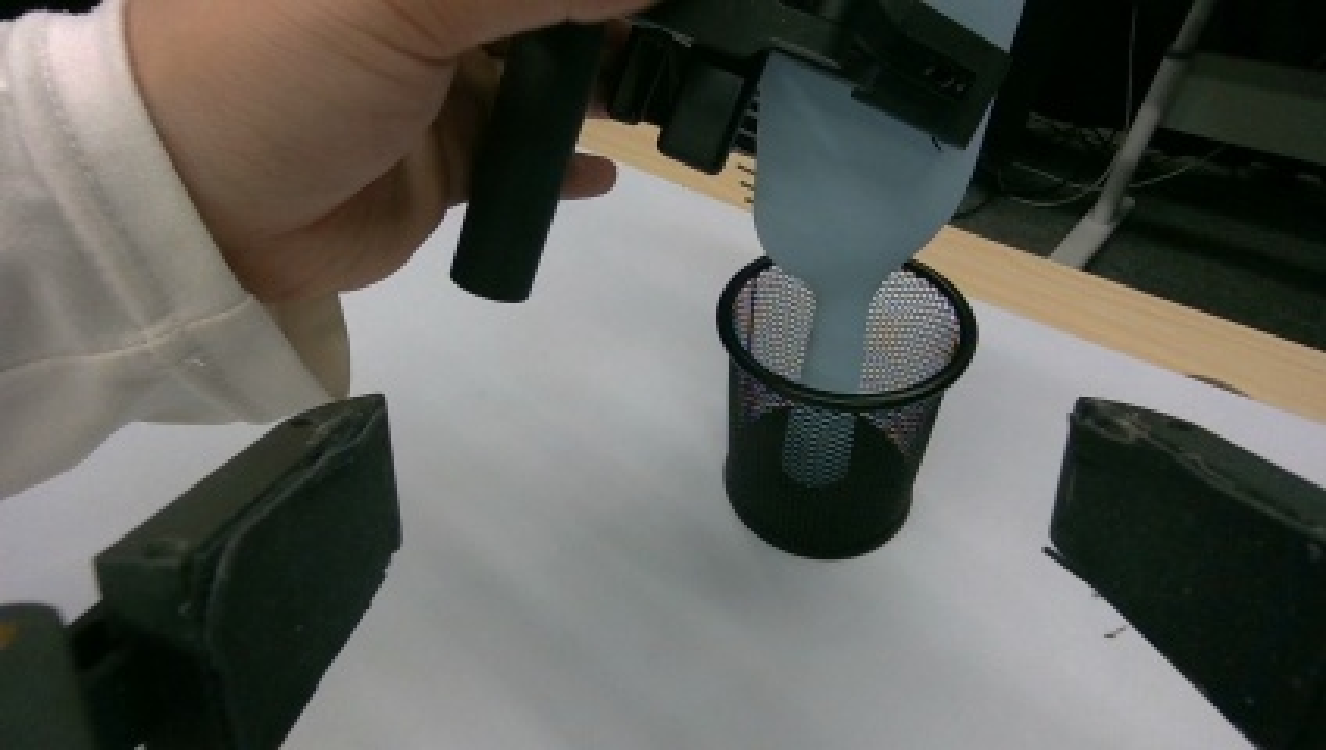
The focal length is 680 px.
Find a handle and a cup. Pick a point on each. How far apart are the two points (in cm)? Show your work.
Handle: at (526, 148), depth ≈ 18.8 cm
Cup: at (827, 448), depth ≈ 23.6 cm
Offset across the image ≈ 12.9 cm
Depth offset = 23.6 - 18.8 = 4.8 cm
Distance = √(offset across the image² + depth offset²) = √(12.9² + 4.8²) = 13.8 cm
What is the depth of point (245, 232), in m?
0.153
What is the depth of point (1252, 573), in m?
0.064
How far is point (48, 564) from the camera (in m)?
0.296
